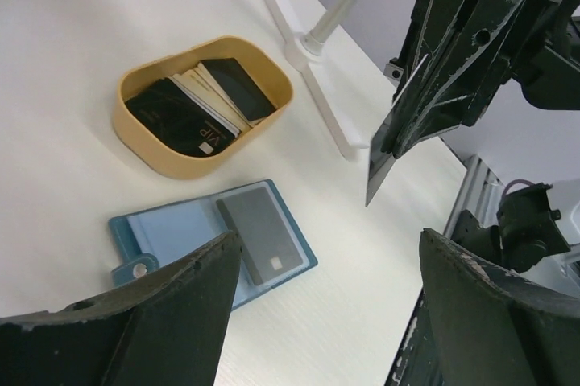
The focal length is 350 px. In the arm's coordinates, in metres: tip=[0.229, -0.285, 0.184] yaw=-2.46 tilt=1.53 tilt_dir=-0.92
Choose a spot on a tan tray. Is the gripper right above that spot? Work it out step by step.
Tan tray: pixel (179, 166)
Where the gripper would land: (207, 331)
Offset right in the picture ≈ -0.057 m
Offset up in the picture ≈ 0.115 m
Picture right, in the arm's axes = (cos(yaw), sin(yaw)) = (cos(-2.46), sin(-2.46)) = (-0.777, -0.630)
Picture up, in the arm's axes = (-sin(yaw), cos(yaw)) = (0.630, -0.777)
Move = offset right × picture right + offset up × picture up = -0.057 × (-0.777, -0.630) + 0.115 × (0.630, -0.777) = (0.117, -0.053) m
New position = tip + move = (0.229, -0.285) + (0.117, -0.053) = (0.346, -0.338) m
Length of the move = √(0.117² + (-0.053)²) = 0.128 m
Lined up (within 0.02 m)? 0.128 ≥ 0.02, so no
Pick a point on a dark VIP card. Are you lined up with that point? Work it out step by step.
Dark VIP card: pixel (181, 125)
Where the gripper would land: (207, 331)
Offset right in the picture ≈ -0.067 m
Offset up in the picture ≈ 0.164 m
Picture right, in the arm's axes = (cos(yaw), sin(yaw)) = (cos(-2.46), sin(-2.46)) = (-0.777, -0.630)
Picture up, in the arm's axes = (-sin(yaw), cos(yaw)) = (0.630, -0.777)
Move = offset right × picture right + offset up × picture up = -0.067 × (-0.777, -0.630) + 0.164 × (0.630, -0.777) = (0.155, -0.085) m
New position = tip + move = (0.229, -0.285) + (0.155, -0.085) = (0.384, -0.370) m
Length of the move = √(0.155² + (-0.085)²) = 0.177 m
Lined up (within 0.02 m)? 0.177 ≥ 0.02, so no
